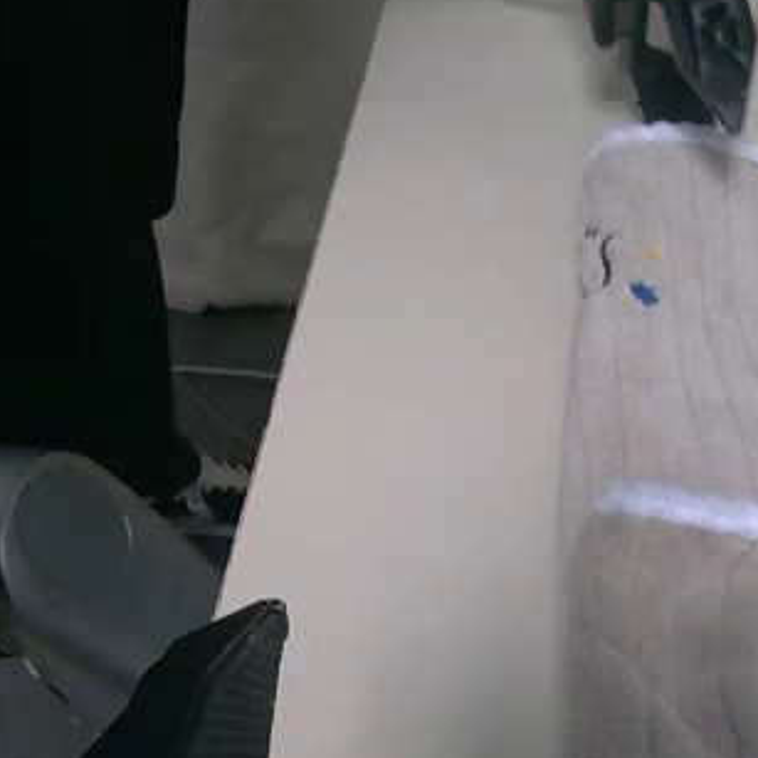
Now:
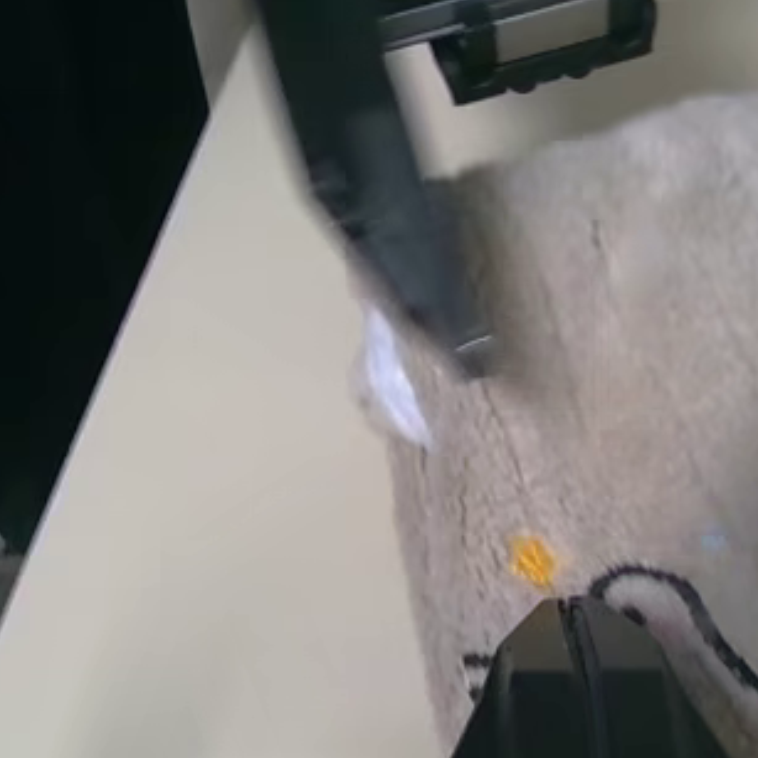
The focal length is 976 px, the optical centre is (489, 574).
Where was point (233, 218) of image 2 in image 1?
[339, 230]
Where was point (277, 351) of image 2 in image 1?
[374, 330]
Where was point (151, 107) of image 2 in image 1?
[149, 74]
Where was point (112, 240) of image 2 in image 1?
[88, 180]
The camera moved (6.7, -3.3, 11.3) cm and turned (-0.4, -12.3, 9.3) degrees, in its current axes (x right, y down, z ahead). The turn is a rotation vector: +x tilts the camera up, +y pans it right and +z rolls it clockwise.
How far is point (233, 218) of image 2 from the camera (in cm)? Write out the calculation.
Match in image 1: (339, 230)
Lens distortion: small
With the camera's turn undone = (339, 230) rotated by (0.4, 12.3, -9.3) degrees = (495, 239)
Disparity in x = 495 − 233 = 262 px
Pixels from centre = 495 − 489 = 6 px
Depth = (focal length × move right − pixels from centre × move ahead) / disparity = (976 × 6.7 − 6 × 11.3) / 262 = (6539.2 − 67.8) / 262 = 6471.4 / 262 = 24.7 cm
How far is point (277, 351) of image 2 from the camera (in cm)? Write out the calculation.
Match in image 1: (374, 330)
Lens distortion: small
With the camera's turn undone = (374, 330) rotated by (0.4, 12.3, -9.3) degrees = (545, 329)
Disparity in x = 545 − 277 = 268 px
Pixels from centre = 545 − 489 = 56 px
Depth = (focal length × move right − pixels from centre × move ahead) / disparity = (976 × 6.7 − 56 × 11.3) / 268 = (6539.2 − 632.8) / 268 = 5906.4 / 268 = 22.0 cm
